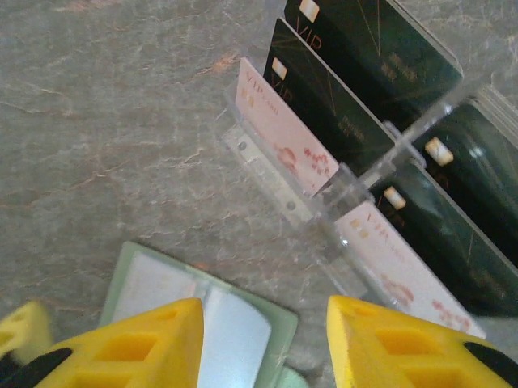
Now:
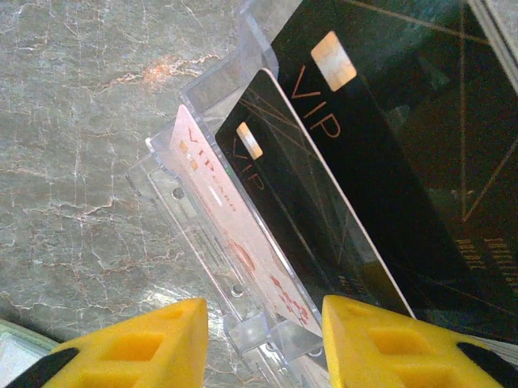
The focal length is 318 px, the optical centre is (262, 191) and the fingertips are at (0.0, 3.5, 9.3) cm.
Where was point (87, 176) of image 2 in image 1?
[183, 137]
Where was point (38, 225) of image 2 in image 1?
[153, 176]
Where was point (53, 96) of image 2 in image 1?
[159, 92]
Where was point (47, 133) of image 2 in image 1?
[156, 116]
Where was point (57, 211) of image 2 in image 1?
[165, 164]
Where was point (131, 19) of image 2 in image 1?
[203, 37]
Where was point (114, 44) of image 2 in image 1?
[194, 54]
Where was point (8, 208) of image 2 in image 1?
[134, 168]
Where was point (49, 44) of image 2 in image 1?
[156, 63]
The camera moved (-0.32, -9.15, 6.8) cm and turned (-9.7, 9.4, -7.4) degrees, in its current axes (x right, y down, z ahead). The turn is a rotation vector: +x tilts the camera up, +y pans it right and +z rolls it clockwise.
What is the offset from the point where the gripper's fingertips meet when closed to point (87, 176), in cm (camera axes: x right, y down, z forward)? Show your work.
Match in image 1: (183, 137)
Lens distortion: small
Corrected for the turn = (183, 137) rotated by (9.7, -9.4, 7.4) degrees = (132, 60)
Parallax in y = 60 - 176 = -116 px
Pixels from centre = 60 - 191 = -131 px
Depth = (focal length * move down - pixels from centre * move ahead) / parallax = (318 * (-9.15) - (-131) * 6.8) / (-116) = (-2909.7 - (-890.8)) / (-116) = -2018.9 / (-116) = 17.4 cm
Right of the camera = (x - centre x) * depth / focal length = (87 - 262) * 17.4 / 318 = -9.6 cm
Down from the camera = (y - centre y) * depth / focal length = (176 - 191) * 17.4 / 318 = -0.8 cm
From the fingertips = (right, down, depth) - fingertips = (-9.6, -0.8, 17.4) - (0.0, 3.5, 9.3) = (-9.6, -4.3, 8.1) cm
Would the fingertips close on that exact spot? no
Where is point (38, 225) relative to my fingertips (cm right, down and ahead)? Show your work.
Match in image 1: (153, 176)
Lens distortion: small
Corrected for the turn = (153, 176) rotated by (9.7, -9.4, 7.4) degrees = (94, 99)
Parallax in y = 99 - 225 = -126 px
Pixels from centre = 99 - 191 = -92 px
Depth = (focal length * move down - pixels from centre * move ahead) / parallax = (318 * (-9.15) - (-92) * 6.8) / (-126) = (-2909.7 - (-625.6)) / (-126) = -2284.1 / (-126) = 18.1 cm
Right of the camera ≈ -12.9 cm
Down from the camera ≈ 2.0 cm
From the fingertips = (right, down, depth) - fingertips = (-12.9, 2.0, 18.1) - (0.0, 3.5, 9.3) = (-12.9, -1.5, 8.8) cm
Would the fingertips close on that exact spot? no
